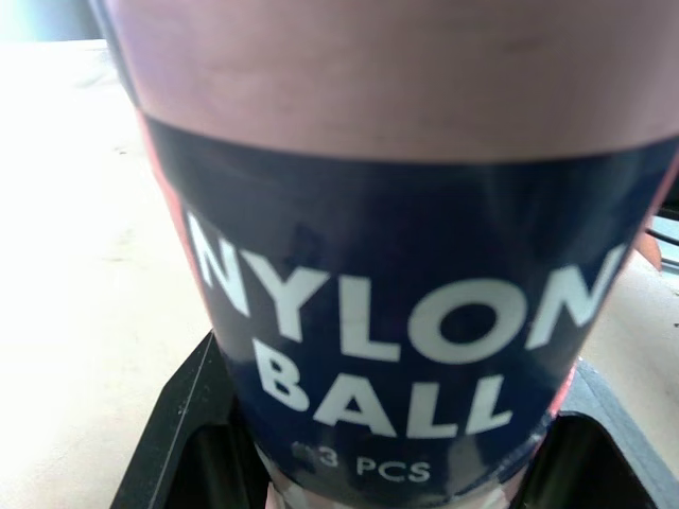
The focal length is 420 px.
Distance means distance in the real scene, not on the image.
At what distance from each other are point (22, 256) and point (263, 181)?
7.39 inches

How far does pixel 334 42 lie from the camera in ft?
0.115

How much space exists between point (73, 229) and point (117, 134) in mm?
127

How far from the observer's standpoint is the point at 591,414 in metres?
0.061

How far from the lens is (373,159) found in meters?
0.039

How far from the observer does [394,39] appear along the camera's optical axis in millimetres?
34

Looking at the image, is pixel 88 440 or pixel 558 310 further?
pixel 88 440

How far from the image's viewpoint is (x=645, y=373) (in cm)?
11.6

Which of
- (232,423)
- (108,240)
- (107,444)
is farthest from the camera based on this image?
(108,240)

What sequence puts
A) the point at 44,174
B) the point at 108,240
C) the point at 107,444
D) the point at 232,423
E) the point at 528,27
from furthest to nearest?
the point at 44,174 → the point at 108,240 → the point at 107,444 → the point at 232,423 → the point at 528,27

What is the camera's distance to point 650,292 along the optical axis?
143 millimetres

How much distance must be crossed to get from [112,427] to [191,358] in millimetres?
60

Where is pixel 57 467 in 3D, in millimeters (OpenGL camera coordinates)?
(-70, -53, -103)

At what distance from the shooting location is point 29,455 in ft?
0.349

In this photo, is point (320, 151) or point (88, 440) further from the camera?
point (88, 440)

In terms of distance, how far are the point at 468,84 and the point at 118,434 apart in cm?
11.9

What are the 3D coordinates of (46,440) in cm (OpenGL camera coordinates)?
(-7.7, -5.0, -10.9)

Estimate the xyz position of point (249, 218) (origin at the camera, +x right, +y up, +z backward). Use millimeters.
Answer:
(-10, 4, -46)

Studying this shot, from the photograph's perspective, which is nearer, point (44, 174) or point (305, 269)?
point (305, 269)

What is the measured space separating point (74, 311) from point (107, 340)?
0.080 feet

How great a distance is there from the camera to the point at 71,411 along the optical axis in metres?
0.116

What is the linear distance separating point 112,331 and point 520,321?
0.135 meters

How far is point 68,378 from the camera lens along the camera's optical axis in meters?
0.126
